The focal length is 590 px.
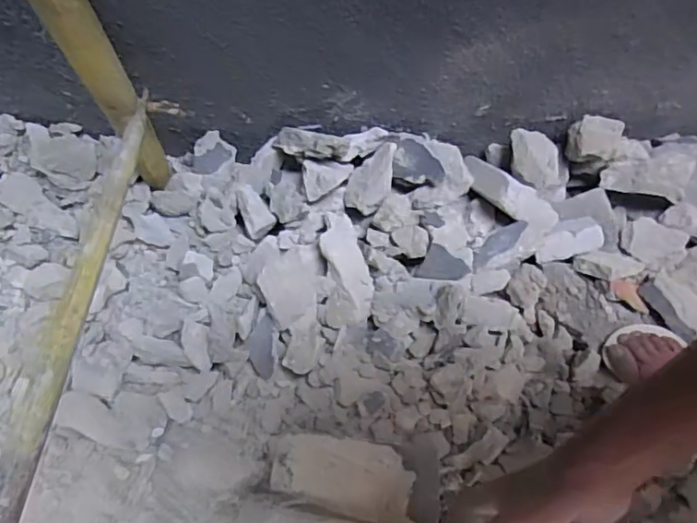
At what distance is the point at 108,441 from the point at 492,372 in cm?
50.7

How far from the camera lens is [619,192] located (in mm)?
932

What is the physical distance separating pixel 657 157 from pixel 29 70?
2.969 ft

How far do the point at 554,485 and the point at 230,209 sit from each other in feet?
1.85

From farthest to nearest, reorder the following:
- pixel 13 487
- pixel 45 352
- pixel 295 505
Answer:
pixel 295 505, pixel 45 352, pixel 13 487

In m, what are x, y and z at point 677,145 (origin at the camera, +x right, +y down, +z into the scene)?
(0.540, -0.191, 0.967)

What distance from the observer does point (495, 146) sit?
97.0 cm

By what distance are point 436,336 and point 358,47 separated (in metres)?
0.39

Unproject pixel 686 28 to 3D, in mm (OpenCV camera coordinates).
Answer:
(427, -295, 743)

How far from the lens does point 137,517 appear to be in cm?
71.6

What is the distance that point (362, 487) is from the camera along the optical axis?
2.299 ft

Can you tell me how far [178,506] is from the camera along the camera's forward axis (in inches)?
28.62

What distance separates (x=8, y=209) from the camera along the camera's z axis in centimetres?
78.2

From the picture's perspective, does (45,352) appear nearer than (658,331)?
Yes

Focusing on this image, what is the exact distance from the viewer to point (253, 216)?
0.83 meters

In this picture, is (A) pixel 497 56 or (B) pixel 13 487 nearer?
(B) pixel 13 487

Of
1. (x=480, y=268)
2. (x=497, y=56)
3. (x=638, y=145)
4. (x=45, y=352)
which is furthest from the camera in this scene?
(x=638, y=145)

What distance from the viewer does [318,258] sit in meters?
0.82

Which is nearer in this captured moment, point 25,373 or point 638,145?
point 25,373

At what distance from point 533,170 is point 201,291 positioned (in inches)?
20.12

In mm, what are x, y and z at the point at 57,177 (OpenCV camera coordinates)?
(-388, -112, 784)

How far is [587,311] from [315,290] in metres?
0.39

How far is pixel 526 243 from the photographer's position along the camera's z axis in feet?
2.76
